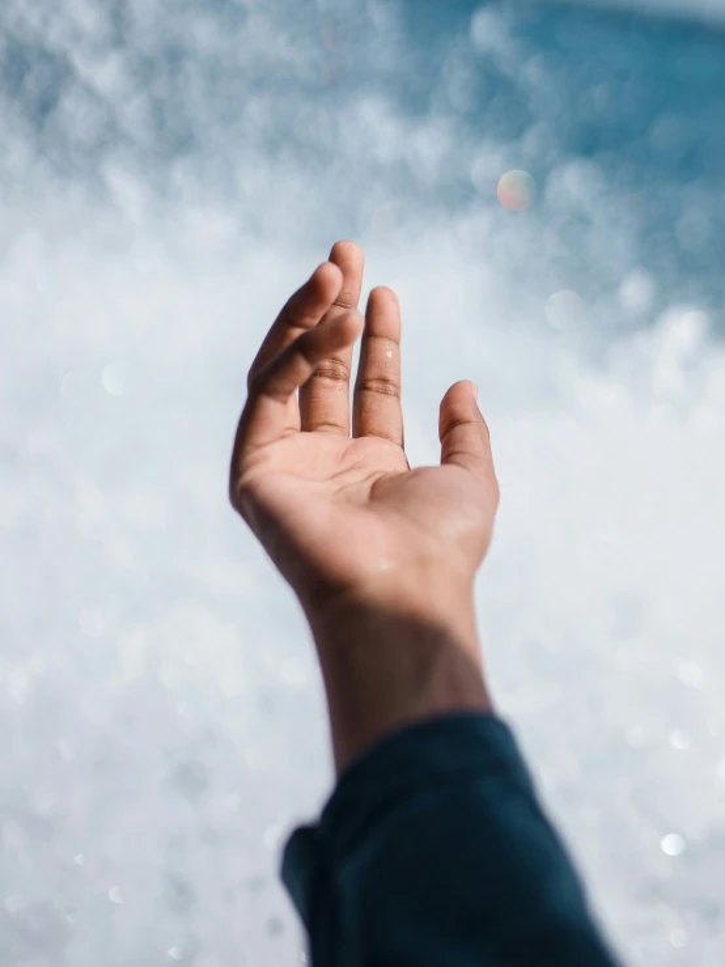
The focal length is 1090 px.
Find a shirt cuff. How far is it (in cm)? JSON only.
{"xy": [394, 785], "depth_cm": 42.9}
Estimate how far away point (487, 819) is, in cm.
41.9
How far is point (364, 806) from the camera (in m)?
0.431
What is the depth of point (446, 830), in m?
0.417
